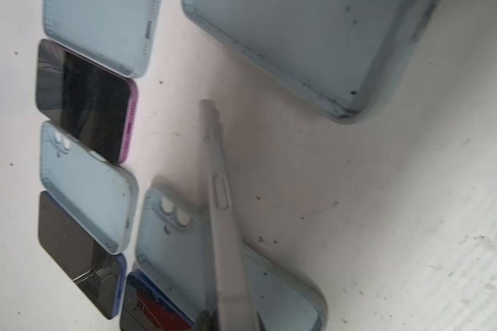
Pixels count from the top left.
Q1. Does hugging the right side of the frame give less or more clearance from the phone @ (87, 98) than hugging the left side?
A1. More.

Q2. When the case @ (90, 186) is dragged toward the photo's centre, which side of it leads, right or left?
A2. Right.

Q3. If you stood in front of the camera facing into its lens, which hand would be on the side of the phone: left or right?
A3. Right.

